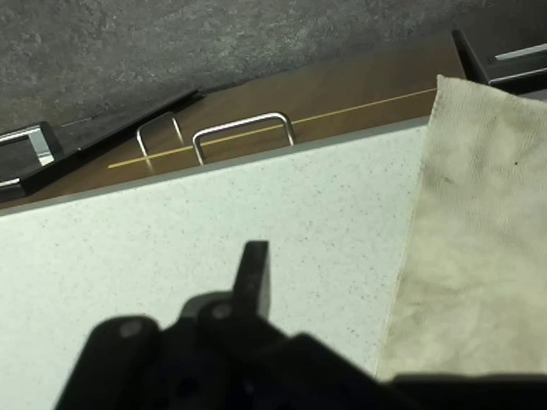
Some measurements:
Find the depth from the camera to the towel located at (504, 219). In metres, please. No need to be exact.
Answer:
0.37
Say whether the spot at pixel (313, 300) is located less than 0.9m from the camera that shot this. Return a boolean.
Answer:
True
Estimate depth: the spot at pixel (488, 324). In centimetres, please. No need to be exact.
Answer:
41
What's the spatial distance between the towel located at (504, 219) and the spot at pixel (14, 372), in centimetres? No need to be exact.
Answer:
52
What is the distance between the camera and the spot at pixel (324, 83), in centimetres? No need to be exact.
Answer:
75
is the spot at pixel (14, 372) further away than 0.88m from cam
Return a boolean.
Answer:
False
